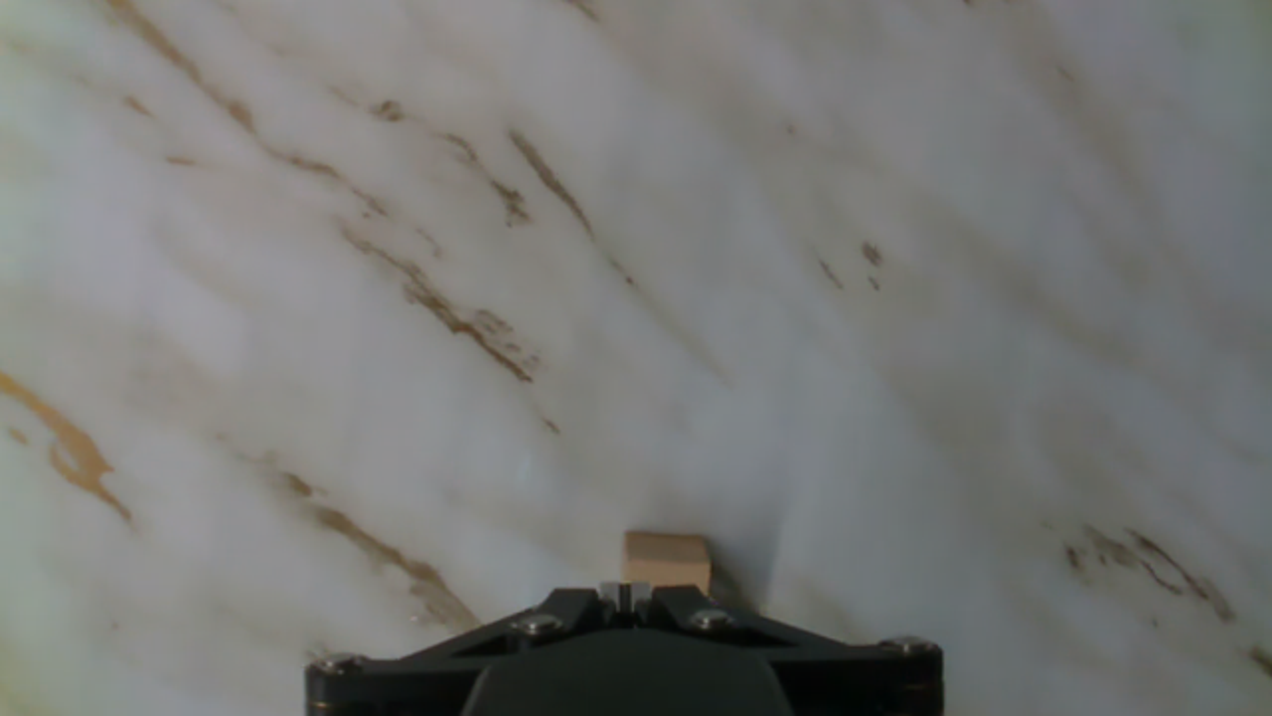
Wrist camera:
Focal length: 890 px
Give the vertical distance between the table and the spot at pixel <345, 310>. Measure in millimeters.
Roughly 0 millimeters.
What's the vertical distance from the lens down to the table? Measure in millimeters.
Roughly 331 millimeters.
